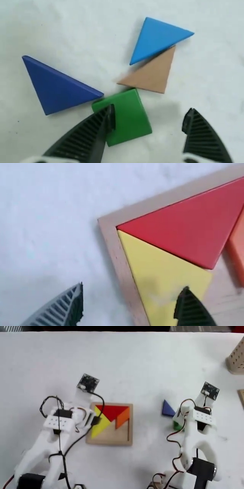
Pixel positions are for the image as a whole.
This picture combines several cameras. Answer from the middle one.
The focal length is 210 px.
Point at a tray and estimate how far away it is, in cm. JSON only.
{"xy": [110, 241], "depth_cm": 14.2}
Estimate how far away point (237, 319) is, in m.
0.139
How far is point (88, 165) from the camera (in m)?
0.153
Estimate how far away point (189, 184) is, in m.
0.138
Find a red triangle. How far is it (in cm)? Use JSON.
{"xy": [188, 230], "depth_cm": 13.5}
